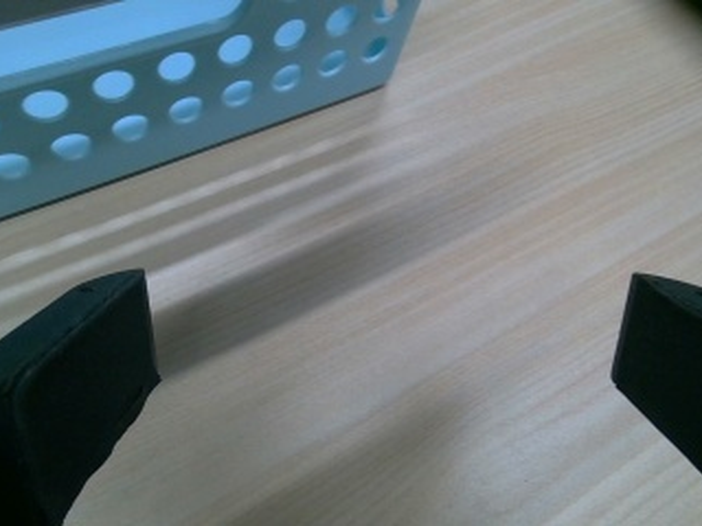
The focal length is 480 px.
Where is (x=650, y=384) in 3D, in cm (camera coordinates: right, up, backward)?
(5.2, -2.1, -8.4)

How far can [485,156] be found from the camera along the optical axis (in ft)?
0.543

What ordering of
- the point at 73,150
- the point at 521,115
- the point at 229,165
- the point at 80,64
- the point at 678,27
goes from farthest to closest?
the point at 678,27
the point at 521,115
the point at 229,165
the point at 73,150
the point at 80,64

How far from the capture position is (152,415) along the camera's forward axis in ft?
0.388

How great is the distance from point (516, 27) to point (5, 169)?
18.5 centimetres

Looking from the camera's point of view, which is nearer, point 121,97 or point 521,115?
point 121,97

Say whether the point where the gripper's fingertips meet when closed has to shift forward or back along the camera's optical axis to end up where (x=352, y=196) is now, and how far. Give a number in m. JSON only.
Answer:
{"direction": "forward", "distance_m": 0.038}

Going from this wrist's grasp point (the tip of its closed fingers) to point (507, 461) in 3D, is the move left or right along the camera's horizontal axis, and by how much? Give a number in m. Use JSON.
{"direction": "right", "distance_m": 0.035}

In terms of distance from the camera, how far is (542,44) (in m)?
0.191

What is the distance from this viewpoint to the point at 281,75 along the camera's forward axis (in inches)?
5.32

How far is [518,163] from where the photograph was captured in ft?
0.547

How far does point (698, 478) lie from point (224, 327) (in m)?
0.138

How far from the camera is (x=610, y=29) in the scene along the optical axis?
7.91 inches

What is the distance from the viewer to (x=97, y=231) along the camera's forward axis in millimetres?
135

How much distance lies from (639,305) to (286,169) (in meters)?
0.105

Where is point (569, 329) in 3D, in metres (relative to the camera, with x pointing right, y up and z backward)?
(0.066, -0.020, -0.146)

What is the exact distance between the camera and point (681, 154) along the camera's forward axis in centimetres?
18.0

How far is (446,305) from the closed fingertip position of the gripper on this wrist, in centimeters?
3.6

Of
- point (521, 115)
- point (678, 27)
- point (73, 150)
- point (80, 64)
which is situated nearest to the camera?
point (80, 64)

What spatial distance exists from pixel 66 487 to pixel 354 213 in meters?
0.105

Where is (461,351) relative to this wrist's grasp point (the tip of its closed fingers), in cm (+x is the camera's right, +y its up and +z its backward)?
(2.5, -1.8, -2.4)

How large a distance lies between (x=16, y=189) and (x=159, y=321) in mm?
51

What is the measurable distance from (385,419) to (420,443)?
0.036 ft

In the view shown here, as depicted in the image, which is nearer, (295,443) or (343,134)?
(295,443)

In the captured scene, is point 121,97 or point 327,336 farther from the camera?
point 327,336

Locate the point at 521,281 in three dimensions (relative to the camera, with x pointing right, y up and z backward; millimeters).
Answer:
(53, -6, -150)

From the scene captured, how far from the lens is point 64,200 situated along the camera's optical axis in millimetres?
136
